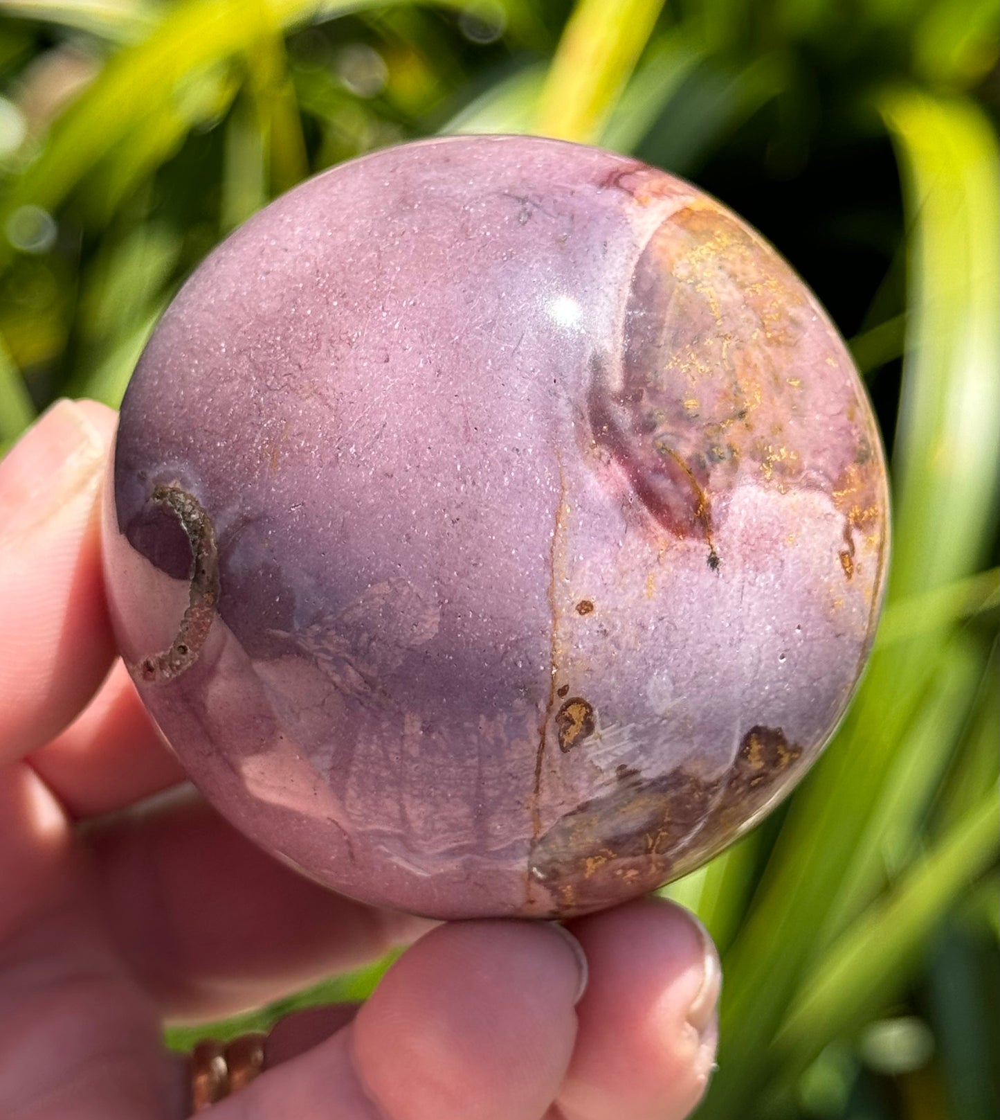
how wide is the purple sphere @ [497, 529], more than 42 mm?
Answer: yes
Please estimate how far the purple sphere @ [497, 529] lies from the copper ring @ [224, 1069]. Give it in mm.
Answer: 70
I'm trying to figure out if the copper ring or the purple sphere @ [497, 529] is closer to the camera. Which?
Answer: purple sphere
